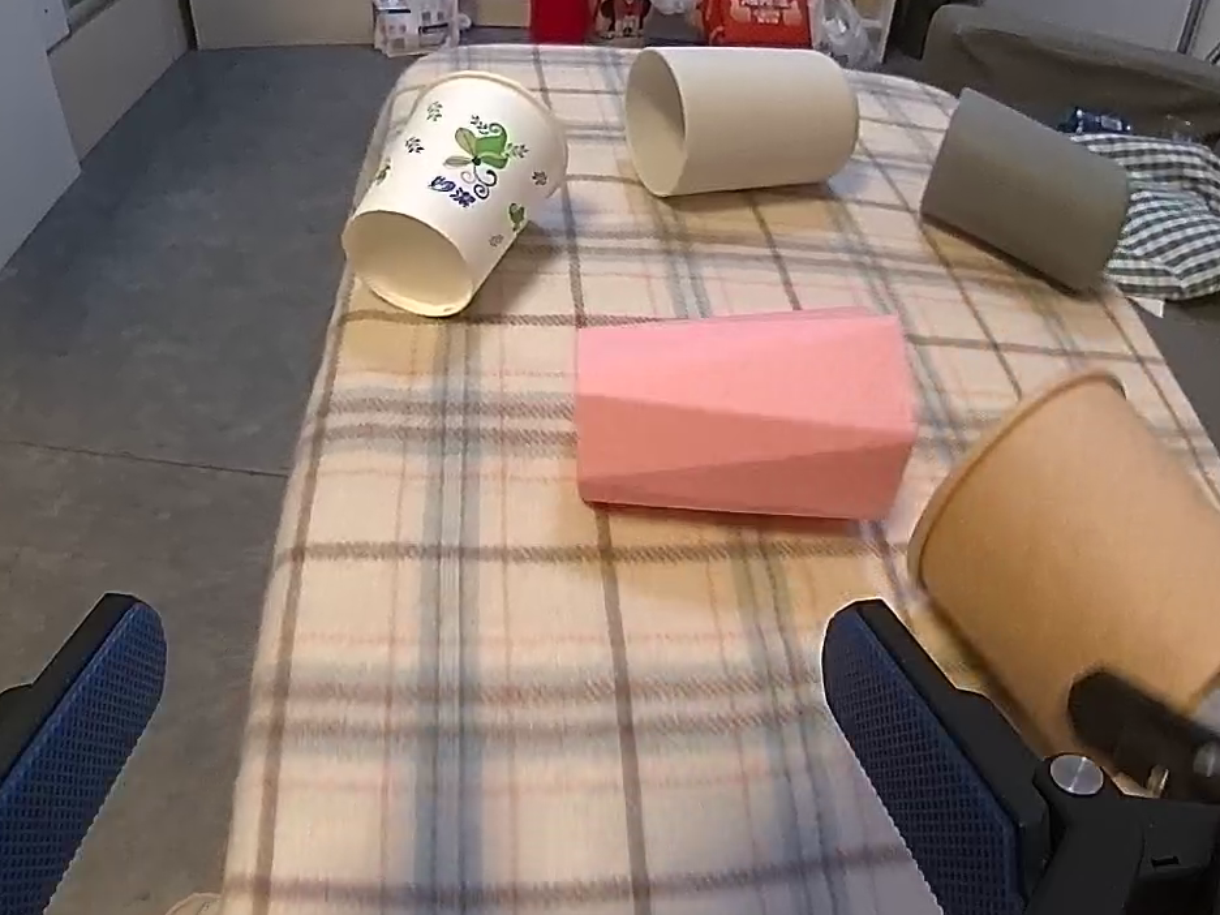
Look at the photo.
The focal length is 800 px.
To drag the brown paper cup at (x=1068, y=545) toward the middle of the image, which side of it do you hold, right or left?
left
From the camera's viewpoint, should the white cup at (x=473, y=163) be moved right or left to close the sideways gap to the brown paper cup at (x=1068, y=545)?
right
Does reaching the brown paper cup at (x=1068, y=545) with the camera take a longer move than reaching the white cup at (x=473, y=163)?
no
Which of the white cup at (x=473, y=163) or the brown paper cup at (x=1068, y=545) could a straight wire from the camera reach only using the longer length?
the white cup
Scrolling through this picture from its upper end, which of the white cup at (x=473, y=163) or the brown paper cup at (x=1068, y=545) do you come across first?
the white cup
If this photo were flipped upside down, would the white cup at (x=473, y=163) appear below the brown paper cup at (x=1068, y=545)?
yes
